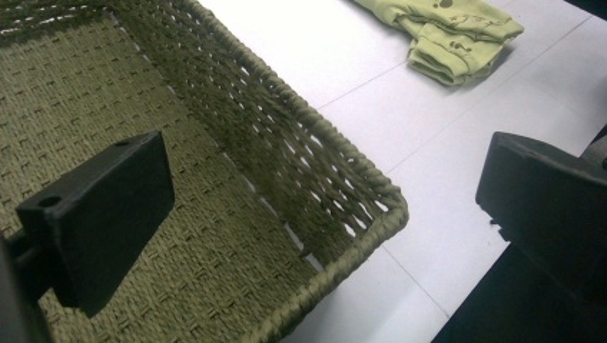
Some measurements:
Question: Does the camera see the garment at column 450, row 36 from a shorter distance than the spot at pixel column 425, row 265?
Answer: nope

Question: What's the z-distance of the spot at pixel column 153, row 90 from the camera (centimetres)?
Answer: 28.7 cm

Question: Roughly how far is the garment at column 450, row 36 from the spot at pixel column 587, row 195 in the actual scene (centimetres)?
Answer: 36.6 cm

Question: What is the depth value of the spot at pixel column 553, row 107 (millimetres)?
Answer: 355 mm

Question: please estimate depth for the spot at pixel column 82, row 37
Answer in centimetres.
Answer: 31.2 cm

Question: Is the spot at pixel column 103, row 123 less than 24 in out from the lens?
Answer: yep

